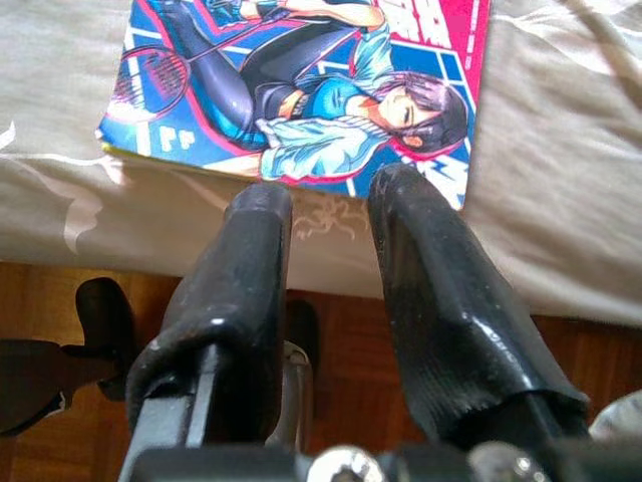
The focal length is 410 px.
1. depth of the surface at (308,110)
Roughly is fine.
~235 mm
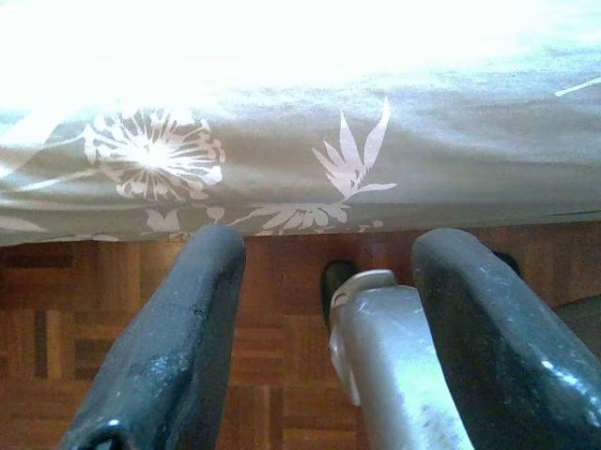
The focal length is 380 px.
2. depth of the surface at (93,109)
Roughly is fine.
~232 mm
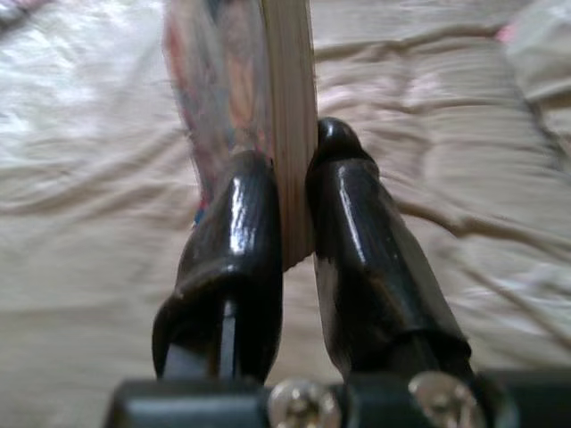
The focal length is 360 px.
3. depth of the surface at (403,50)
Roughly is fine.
~555 mm
